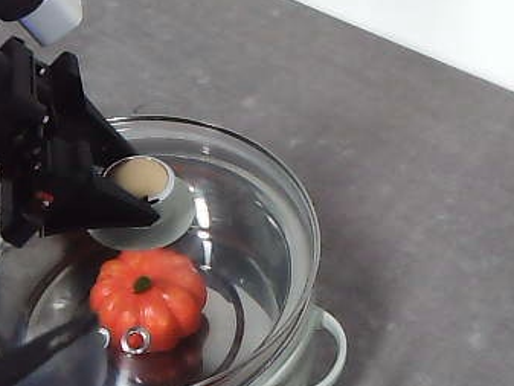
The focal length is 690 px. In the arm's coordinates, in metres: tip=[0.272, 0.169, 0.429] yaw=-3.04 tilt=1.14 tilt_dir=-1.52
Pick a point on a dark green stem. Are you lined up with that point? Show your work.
Dark green stem: at (141, 284)
Spot straight below the gripper: below the image
Error right in the image ≈ -0.105 m
Error up in the image ≈ 0.213 m
Image right, in the arm's axes = (cos(yaw), sin(yaw)) = (cos(-3.04), sin(-3.04)) = (-0.995, -0.101)
Image up, in the arm's axes = (-sin(yaw), cos(yaw)) = (0.101, -0.995)
Move = error right × image right + error up × image up = -0.105 × (-0.995, -0.101) + 0.213 × (0.101, -0.995) = (0.126, -0.201) m
Target = tip + move = (0.272, 0.169) + (0.126, -0.201) = (0.398, -0.032) m
Distance to move = √(0.126² + (-0.201)²) = 0.237 m
Lined up (within 0.02 m)? 0.237 ≥ 0.02, so no
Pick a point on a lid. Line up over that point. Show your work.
Lid: at (260, 218)
Spot straight below the gripper: below the image
Error right in the image ≈ -0.030 m
Error up in the image ≈ 0.287 m
Image right, in the arm's axes = (cos(yaw), sin(yaw)) = (cos(-3.04), sin(-3.04)) = (-0.995, -0.101)
Image up, in the arm's axes = (-sin(yaw), cos(yaw)) = (0.101, -0.995)
Move = error right × image right + error up × image up = -0.030 × (-0.995, -0.101) + 0.287 × (0.101, -0.995) = (0.059, -0.283) m
Target = tip + move = (0.272, 0.169) + (0.059, -0.283) = (0.331, -0.114) m
Distance to move = √(0.059² + (-0.283)²) = 0.289 m
Lined up already (within 0.02 m)? 0.289 ≥ 0.02, so no
